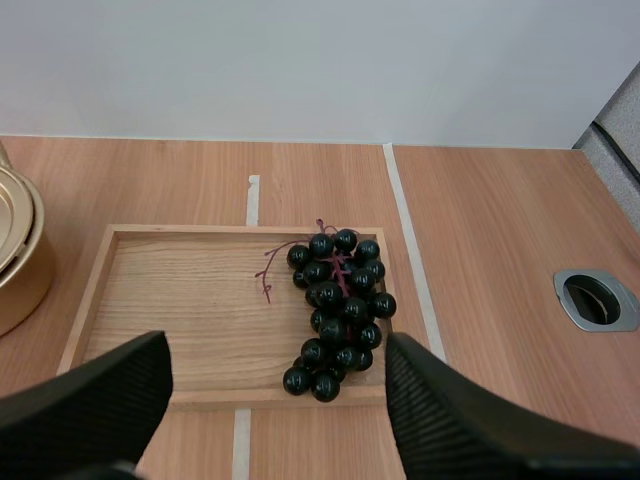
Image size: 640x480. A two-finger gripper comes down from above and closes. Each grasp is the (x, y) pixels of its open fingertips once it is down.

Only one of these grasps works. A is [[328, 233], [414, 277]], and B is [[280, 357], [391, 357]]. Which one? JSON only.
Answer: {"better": "B", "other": "slips"}

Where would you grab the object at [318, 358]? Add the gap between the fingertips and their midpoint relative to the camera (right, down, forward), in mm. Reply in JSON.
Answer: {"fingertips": [[291, 284], [391, 333]], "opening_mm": 90, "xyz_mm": [14, 52, 314]}

